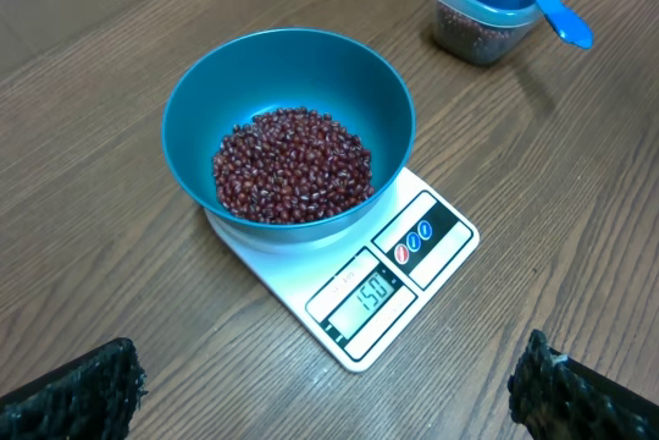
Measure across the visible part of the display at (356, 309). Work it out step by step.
True size ≈ 5.2 cm
Edge pixels: (337, 329), (386, 280)
Size in pixels = sqrt((386 - 337)^2 + (329 - 280)^2) = 69 px
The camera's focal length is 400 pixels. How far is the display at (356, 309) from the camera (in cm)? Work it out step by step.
Depth = focal length * true size / size in pixels = 400 * 5.2 / 69 = 30.1 cm
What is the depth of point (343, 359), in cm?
27.6
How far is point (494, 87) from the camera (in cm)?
41.6
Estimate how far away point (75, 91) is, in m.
0.412
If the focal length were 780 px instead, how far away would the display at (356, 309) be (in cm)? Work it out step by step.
Depth = focal length * true size / size in pixels = 780 * 5.2 / 69 = 58.8 cm
